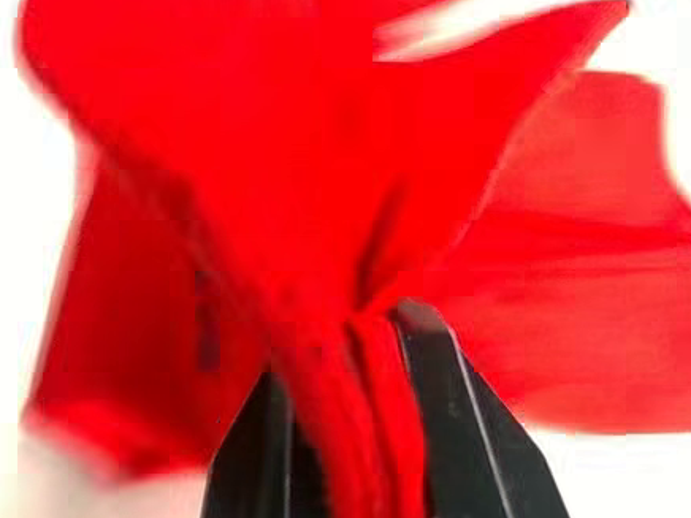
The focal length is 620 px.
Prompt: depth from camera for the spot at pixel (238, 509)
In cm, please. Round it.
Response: 6

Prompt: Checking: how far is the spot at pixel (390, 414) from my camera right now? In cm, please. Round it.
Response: 6

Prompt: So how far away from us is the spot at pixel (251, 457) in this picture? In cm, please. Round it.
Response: 6

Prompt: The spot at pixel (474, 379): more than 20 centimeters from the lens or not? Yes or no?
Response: no

